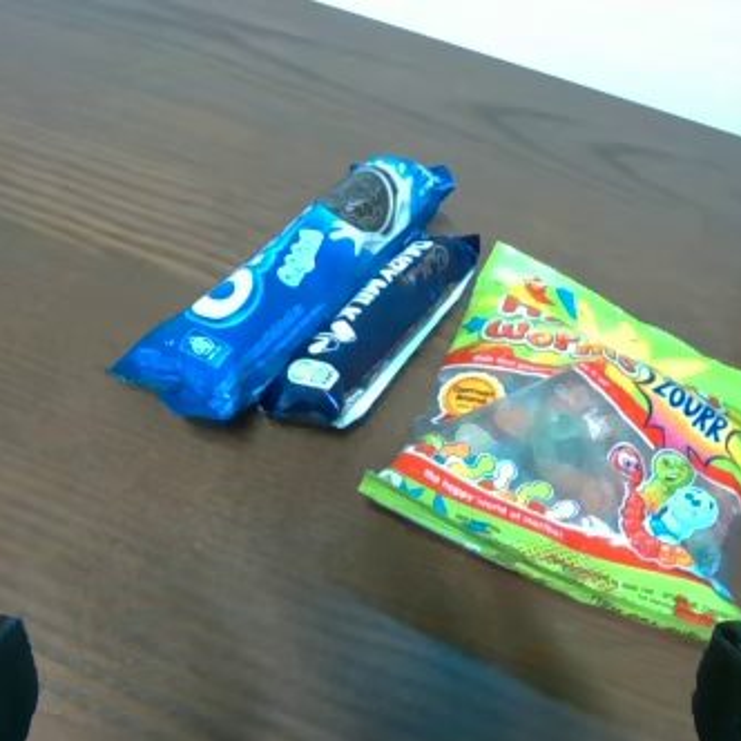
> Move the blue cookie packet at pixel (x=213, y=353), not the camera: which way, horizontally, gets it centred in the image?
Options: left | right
right
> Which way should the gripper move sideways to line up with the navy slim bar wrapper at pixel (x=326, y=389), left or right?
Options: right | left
left
